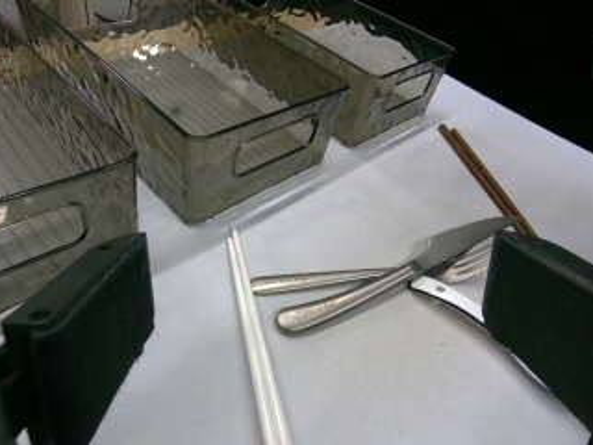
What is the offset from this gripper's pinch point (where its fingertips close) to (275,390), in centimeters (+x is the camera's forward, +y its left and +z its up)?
(10.5, 1.9, -8.4)

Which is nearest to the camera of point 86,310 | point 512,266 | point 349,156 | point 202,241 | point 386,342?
point 86,310

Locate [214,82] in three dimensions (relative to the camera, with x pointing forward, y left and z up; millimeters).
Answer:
(426, 88, 149)

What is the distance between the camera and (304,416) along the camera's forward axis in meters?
0.213

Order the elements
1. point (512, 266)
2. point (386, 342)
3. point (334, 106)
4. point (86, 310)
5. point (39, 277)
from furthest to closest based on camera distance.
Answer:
point (334, 106) → point (386, 342) → point (39, 277) → point (512, 266) → point (86, 310)

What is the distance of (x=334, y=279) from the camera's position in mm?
278

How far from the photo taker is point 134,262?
81 millimetres

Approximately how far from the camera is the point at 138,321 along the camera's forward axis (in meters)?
0.083

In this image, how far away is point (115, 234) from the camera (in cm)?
23.7

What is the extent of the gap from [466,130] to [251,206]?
30.2cm

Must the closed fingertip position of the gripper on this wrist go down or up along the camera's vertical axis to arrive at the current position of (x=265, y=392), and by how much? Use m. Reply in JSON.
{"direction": "down", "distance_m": 0.084}

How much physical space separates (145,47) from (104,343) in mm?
452

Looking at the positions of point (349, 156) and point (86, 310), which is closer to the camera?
point (86, 310)

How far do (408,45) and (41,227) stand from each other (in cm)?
41.7

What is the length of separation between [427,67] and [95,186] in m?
0.339

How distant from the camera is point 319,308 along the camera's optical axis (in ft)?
0.845

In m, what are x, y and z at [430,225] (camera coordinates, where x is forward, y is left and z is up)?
(0.344, -0.114, -0.002)

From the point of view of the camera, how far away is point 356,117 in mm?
375

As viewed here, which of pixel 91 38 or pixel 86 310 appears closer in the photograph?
pixel 86 310

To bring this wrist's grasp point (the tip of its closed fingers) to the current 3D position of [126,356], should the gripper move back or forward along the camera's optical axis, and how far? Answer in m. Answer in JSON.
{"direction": "back", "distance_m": 0.034}

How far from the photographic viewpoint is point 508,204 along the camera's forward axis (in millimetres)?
384

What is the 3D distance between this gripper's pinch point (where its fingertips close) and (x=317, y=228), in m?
0.197

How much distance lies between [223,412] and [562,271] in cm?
18.0

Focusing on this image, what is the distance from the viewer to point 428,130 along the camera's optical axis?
456 millimetres

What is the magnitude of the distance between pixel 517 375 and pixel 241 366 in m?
0.176

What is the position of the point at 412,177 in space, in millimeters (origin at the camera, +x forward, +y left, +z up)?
(386, -110, 43)

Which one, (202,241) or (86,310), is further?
(202,241)
